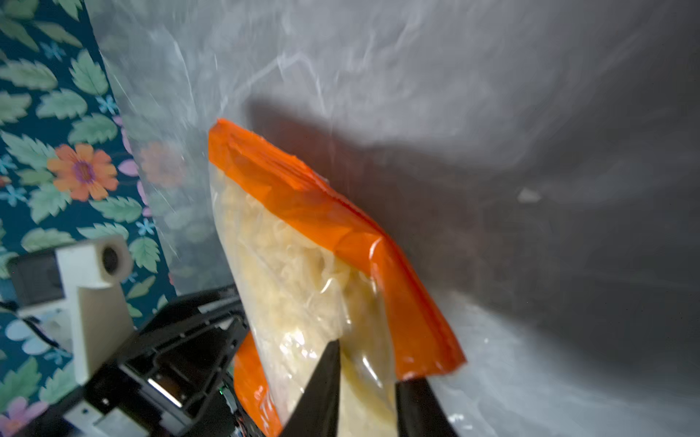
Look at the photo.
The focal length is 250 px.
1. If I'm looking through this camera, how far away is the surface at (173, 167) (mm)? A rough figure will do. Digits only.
328
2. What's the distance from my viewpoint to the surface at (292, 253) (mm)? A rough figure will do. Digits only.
107
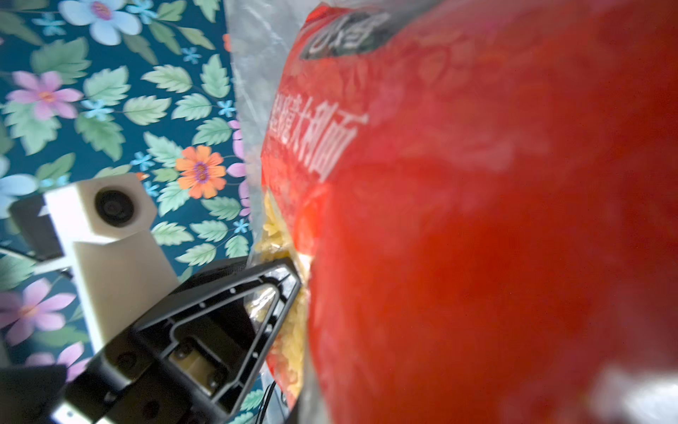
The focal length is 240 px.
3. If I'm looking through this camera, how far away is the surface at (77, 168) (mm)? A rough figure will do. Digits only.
396
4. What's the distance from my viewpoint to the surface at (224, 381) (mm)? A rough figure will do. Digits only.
121
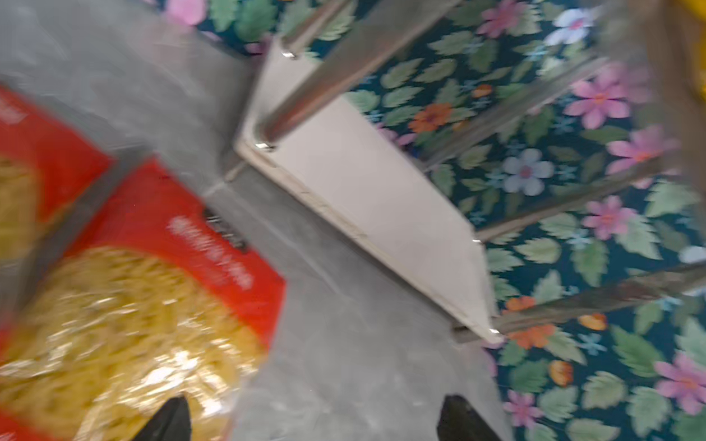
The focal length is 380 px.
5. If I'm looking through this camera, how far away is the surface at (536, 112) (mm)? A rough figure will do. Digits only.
773
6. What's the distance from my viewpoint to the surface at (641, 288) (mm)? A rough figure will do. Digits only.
504
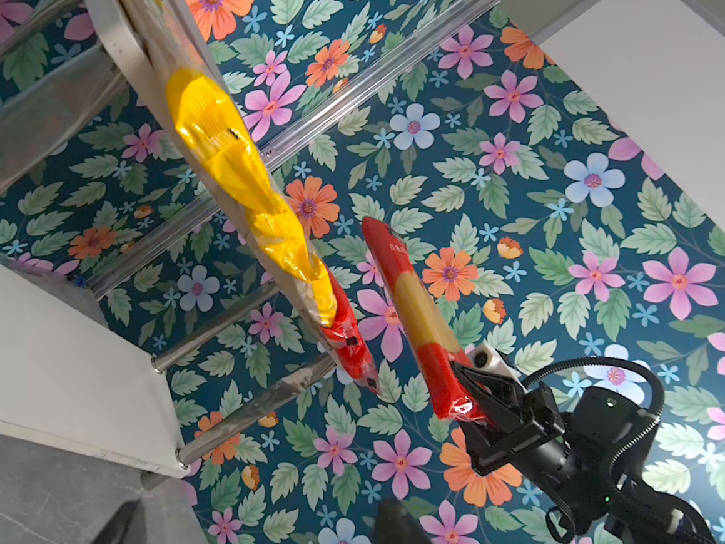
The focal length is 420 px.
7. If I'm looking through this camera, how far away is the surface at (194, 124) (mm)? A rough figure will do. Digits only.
198
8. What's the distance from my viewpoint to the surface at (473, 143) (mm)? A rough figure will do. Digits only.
830
